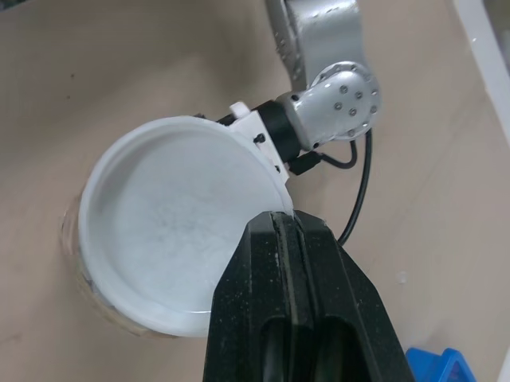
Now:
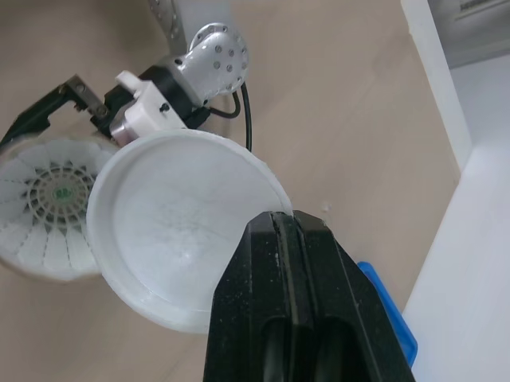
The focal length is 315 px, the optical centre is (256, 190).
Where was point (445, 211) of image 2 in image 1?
out of view
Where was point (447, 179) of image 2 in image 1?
out of view
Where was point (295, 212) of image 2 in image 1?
on the gripper
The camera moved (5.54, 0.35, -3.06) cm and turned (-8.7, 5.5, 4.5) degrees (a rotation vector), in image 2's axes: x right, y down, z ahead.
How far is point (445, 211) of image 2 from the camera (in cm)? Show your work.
Same point in image 1: out of view, so can't triangulate
Depth by eye ≈ 72.9 cm
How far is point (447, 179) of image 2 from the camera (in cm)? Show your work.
Same point in image 1: out of view, so can't triangulate
Depth by eye ≈ 72.0 cm
